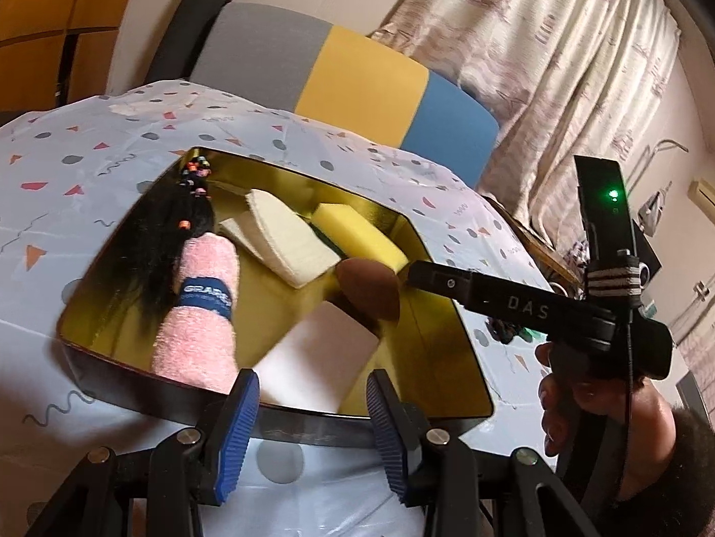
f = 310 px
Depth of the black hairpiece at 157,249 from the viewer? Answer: roughly 18.5cm
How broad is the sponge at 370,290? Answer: roughly 5.2cm
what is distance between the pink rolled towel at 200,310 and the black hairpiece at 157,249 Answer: roughly 5.6cm
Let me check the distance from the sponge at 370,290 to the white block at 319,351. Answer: roughly 7.8cm
